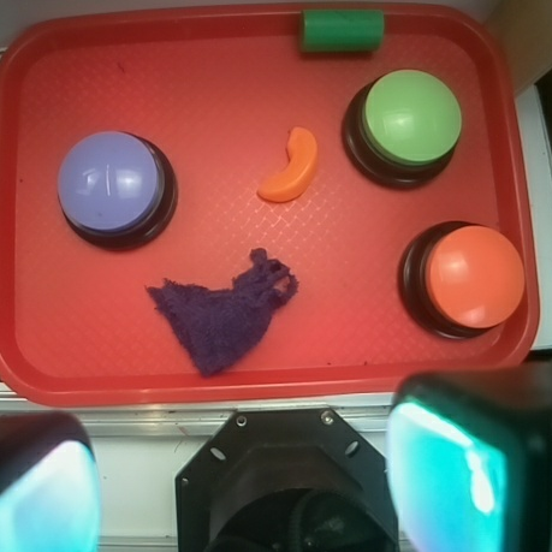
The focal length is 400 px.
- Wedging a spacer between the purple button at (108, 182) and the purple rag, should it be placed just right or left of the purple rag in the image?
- Left
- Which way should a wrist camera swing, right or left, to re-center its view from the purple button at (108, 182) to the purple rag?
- Right
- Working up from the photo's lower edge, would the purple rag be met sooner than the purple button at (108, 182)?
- Yes
